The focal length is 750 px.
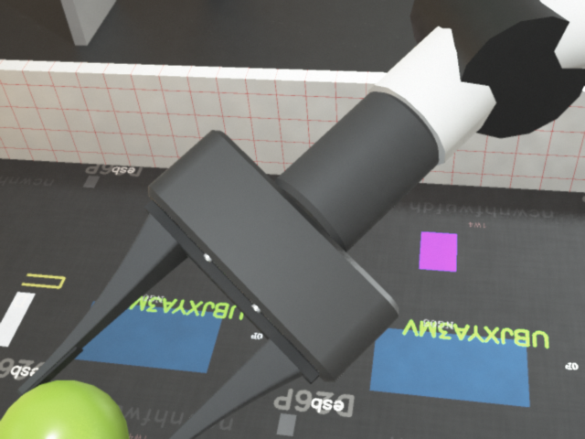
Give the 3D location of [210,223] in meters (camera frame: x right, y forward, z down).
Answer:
(-0.039, 0.361, 0.002)

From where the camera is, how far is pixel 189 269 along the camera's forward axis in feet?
2.746

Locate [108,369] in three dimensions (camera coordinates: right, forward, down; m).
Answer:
(-0.184, 0.751, 0.149)

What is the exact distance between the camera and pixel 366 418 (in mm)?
691

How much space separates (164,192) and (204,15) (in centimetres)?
239.8

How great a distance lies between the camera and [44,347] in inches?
30.51

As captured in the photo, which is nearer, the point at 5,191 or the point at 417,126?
the point at 417,126

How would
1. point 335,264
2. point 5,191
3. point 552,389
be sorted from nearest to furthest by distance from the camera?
1. point 335,264
2. point 552,389
3. point 5,191

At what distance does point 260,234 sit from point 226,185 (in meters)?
0.030

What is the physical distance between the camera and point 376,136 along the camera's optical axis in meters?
0.363

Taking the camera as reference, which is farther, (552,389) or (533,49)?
(552,389)

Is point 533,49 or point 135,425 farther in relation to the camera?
point 135,425

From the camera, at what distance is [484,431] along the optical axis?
67.3 cm

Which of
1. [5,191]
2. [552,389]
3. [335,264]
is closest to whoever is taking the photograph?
[335,264]

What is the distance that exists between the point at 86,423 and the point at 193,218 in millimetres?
105

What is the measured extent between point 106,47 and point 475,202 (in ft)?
6.390

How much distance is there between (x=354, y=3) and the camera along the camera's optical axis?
262.6 cm

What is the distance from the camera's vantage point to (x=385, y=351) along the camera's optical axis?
0.741m

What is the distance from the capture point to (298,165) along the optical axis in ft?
1.209

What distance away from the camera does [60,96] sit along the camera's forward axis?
908 mm

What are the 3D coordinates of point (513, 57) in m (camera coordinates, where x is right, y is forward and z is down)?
(0.107, 0.365, -0.079)

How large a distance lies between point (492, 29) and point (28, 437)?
0.280 metres

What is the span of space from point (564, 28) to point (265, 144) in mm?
572
